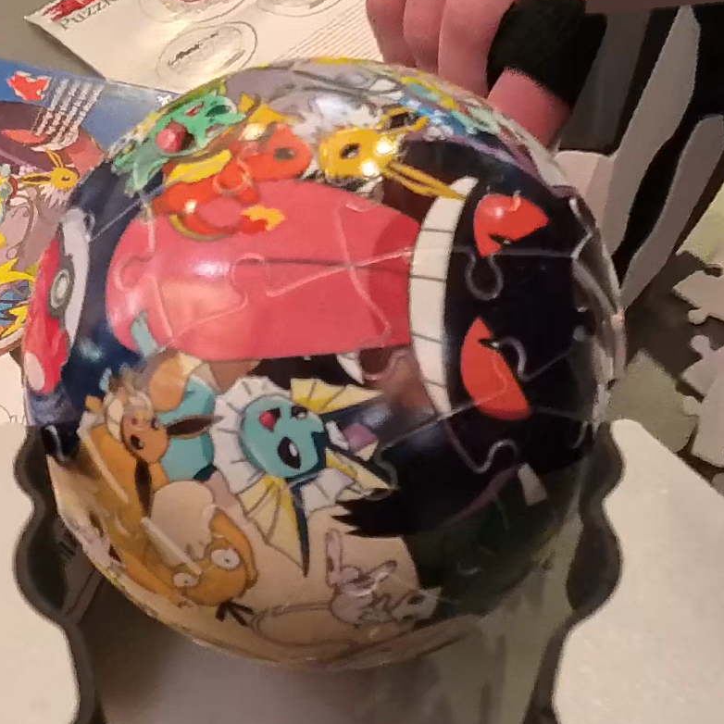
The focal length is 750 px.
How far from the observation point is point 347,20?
0.389m

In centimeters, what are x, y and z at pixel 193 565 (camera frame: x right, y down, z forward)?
(-2.8, 3.4, 11.6)

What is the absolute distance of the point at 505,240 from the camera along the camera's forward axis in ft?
0.401

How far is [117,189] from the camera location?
127 millimetres

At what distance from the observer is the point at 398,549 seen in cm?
11.5

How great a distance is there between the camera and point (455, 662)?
0.196m

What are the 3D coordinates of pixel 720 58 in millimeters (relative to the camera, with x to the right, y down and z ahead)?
(96, -78, 225)

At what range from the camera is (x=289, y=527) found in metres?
0.111

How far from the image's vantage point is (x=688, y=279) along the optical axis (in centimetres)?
26.3

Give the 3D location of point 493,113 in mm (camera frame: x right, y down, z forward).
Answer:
(22, -41, 141)

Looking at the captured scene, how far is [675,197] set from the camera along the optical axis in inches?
9.08

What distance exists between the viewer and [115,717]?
197mm
